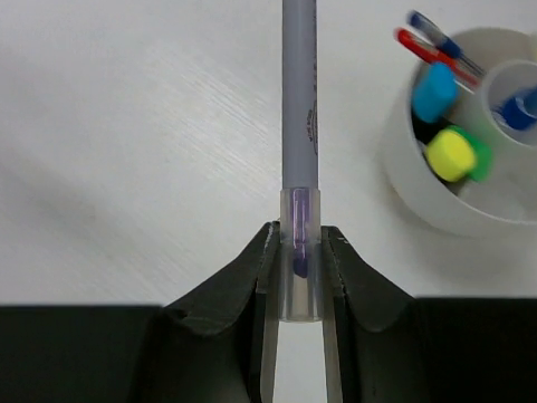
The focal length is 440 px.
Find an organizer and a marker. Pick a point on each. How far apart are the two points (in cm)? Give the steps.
Organizer: at (535, 184), depth ≈ 31.2 cm
Marker: at (299, 305), depth ≈ 11.8 cm
Offset in the image plane ≈ 17.1 cm
Depth offset = 31.2 − 11.8 = 19.4 cm
Distance = √(offset in the image plane² + depth offset²) = √(17.1² + 19.4²) = 25.9 cm
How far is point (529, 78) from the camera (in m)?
0.289
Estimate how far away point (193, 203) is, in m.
0.359
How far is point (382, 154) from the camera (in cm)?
38.5
